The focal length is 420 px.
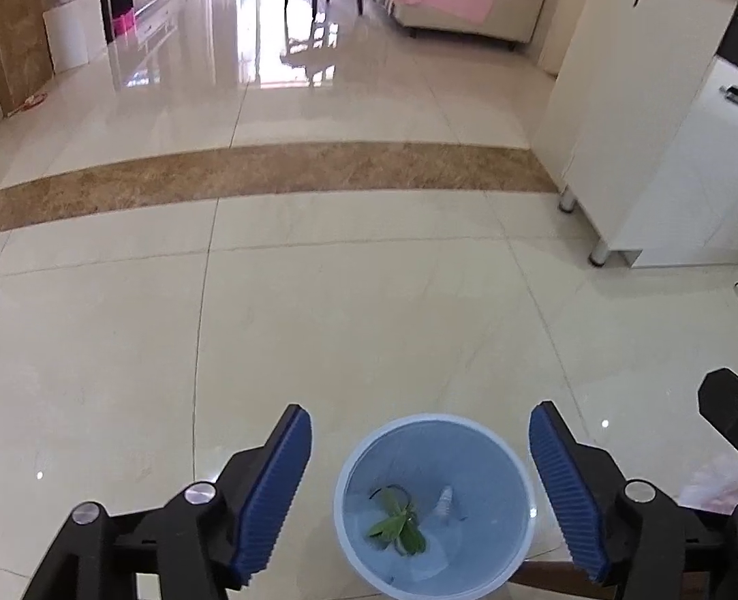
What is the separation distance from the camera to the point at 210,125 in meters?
1.339

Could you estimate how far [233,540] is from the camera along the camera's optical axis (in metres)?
0.069

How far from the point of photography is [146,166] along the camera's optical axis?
1.174 meters

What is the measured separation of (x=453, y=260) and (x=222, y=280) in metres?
0.551

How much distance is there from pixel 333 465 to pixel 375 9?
286.0cm

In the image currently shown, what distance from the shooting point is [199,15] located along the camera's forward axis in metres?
2.329

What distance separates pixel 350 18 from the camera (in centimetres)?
225.1

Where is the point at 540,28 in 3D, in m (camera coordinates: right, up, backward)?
(0.975, 1.642, -1.991)

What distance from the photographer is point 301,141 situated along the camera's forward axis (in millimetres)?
1292

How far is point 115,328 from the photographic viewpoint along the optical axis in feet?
2.672

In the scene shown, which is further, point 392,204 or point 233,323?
point 392,204

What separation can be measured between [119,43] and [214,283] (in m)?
2.411

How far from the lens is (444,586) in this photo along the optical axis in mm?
477

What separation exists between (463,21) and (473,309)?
77.06 inches

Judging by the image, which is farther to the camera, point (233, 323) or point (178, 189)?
point (178, 189)

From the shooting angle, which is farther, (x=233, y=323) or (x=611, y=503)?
(x=233, y=323)

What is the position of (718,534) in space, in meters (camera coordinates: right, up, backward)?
(0.070, -0.049, -0.054)

